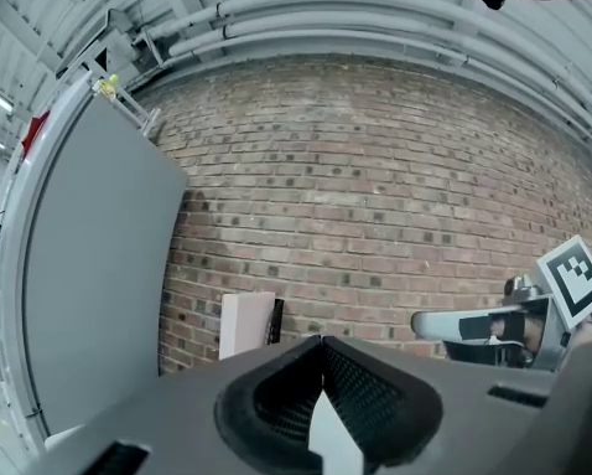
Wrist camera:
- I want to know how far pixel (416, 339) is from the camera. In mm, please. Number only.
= 519
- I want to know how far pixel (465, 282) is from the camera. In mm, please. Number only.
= 528
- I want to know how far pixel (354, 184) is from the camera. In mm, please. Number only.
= 689
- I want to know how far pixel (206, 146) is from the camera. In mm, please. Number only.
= 870
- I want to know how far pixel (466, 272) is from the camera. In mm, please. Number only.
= 535
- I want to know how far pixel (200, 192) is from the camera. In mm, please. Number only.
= 804
